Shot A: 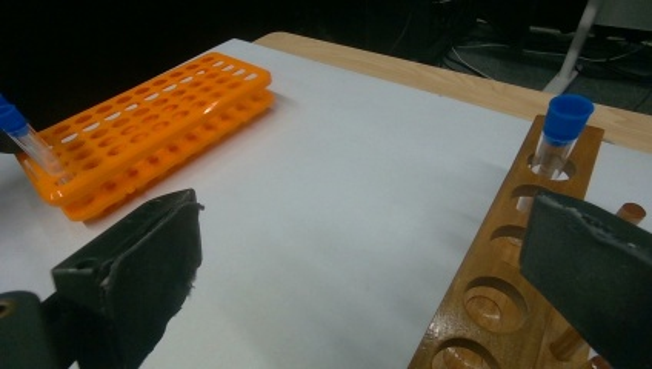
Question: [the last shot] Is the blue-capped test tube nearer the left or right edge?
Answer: left

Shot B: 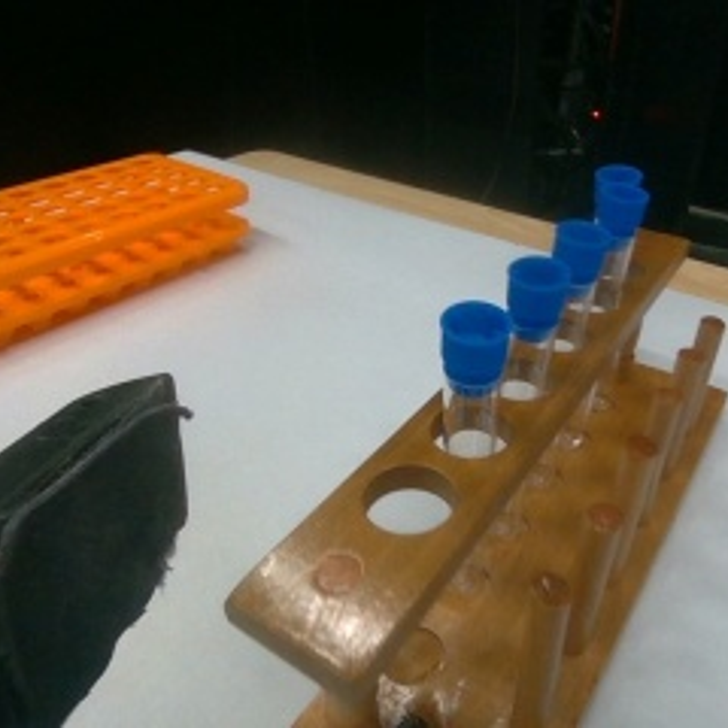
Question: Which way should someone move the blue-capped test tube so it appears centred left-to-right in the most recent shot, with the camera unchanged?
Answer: left

